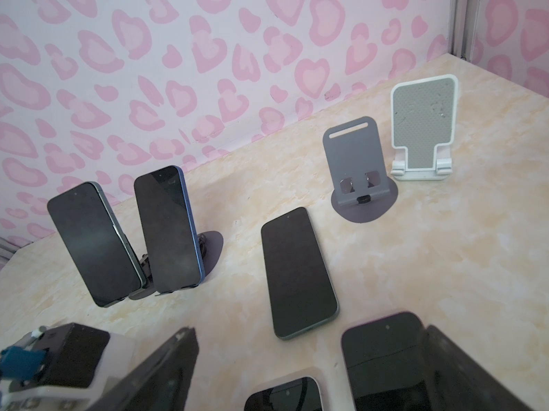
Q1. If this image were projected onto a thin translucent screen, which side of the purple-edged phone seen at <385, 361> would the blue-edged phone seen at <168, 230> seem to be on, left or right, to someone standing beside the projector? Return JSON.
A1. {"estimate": "left"}

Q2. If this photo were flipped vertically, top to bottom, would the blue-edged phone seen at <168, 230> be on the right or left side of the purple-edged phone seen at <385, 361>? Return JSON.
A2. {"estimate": "left"}

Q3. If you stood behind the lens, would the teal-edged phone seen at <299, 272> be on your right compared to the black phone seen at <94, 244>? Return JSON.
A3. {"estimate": "yes"}

